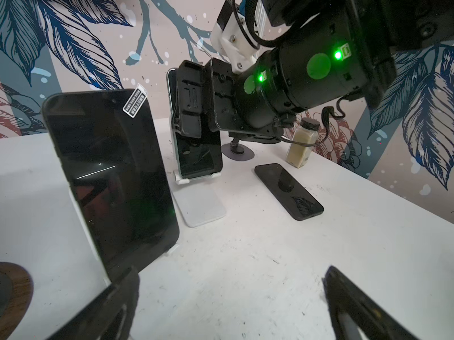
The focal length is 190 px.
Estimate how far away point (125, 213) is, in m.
0.161
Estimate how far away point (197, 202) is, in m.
0.313
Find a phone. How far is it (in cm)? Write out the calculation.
Location: (294, 197)
Opposite edges: (260, 165), (312, 216)
Size in the image = √((312 − 260)² + (216 − 165)²) = 73 px
Physical size ≈ 14.9 cm
Depth = focal length × physical size / size in the image = 190 × 14.9 / 73 = 38.8 cm
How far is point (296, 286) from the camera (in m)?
0.231
